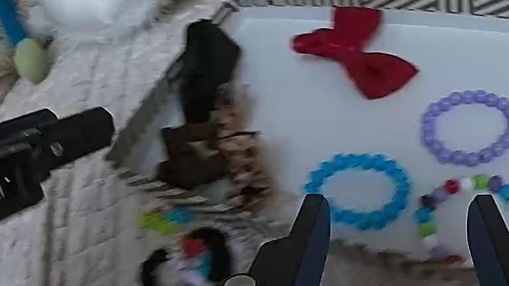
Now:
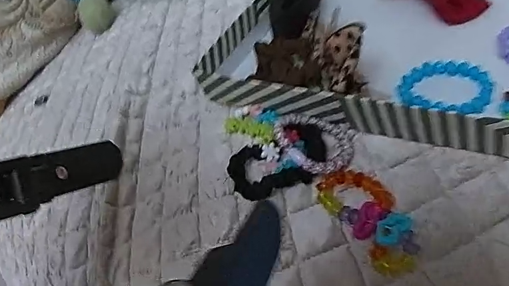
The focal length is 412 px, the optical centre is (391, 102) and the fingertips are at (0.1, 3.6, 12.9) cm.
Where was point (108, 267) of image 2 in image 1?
out of view
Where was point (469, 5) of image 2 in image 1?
[392, 74]
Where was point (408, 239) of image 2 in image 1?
out of view
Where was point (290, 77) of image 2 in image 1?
[195, 174]
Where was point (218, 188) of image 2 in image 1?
out of view
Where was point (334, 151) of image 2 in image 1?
[239, 263]
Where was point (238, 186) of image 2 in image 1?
out of view
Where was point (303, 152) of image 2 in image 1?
[207, 266]
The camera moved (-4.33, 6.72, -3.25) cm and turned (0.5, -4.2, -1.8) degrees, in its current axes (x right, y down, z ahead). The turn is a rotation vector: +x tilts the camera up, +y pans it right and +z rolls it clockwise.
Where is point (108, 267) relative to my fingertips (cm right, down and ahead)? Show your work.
Match in image 1: out of view, so can't triangulate
Depth ≈ 22.6 cm
Right of the camera ≈ -20.3 cm
Down from the camera ≈ 11.8 cm
Offset = (right, down, depth) − fingertips = (-20.3, 11.8, 22.6) − (0.1, 3.6, 12.9) = (-20.4, 8.2, 9.7) cm
Between the fingers? no
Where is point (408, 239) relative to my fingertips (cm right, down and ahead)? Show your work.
Match in image 1: out of view, so can't triangulate
Depth ≈ 21.1 cm
Right of the camera ≈ 0.9 cm
Down from the camera ≈ 7.3 cm
Offset = (right, down, depth) − fingertips = (0.9, 7.3, 21.1) − (0.1, 3.6, 12.9) = (0.8, 3.7, 8.2) cm
Between the fingers? no
